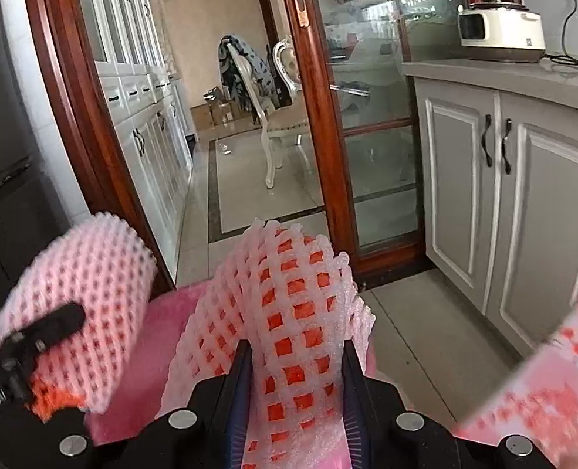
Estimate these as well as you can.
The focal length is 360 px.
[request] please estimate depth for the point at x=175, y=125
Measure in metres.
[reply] about 2.849 m
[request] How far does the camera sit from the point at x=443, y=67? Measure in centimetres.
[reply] about 78.4 cm
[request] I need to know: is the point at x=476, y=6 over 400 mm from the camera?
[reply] yes
